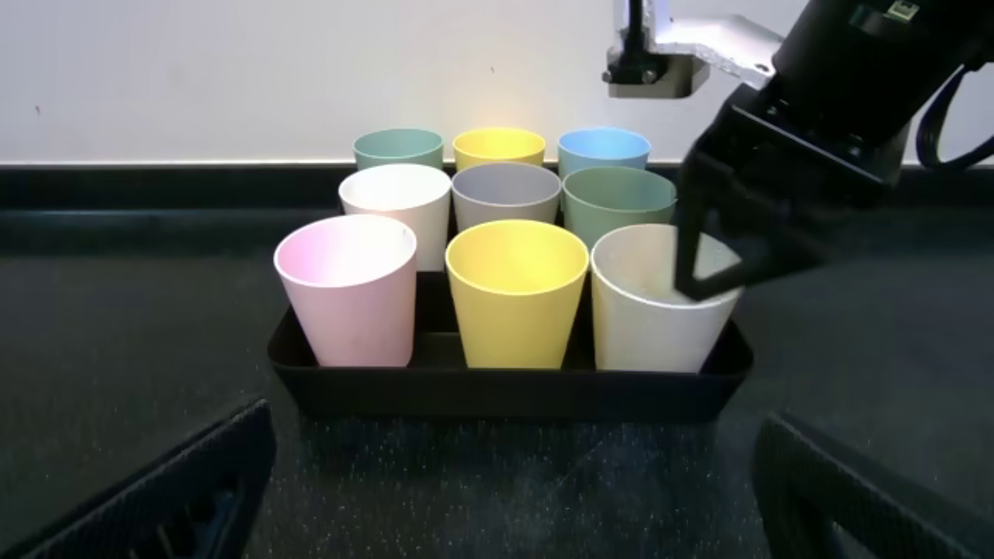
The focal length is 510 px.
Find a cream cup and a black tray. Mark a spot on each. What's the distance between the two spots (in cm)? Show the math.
Cream cup: pixel (653, 328), depth ≈ 25.9 cm
Black tray: pixel (513, 393), depth ≈ 27.6 cm
Gap across the image ≈ 8.0 cm
Depth gap = 27.6 - 25.9 = 1.7 cm
Distance = √(gap across the image² + depth gap²) = √(8.0² + 1.7²) = 8.2 cm
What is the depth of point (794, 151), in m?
0.183
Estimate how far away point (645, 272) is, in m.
0.307
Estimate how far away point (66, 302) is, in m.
0.393
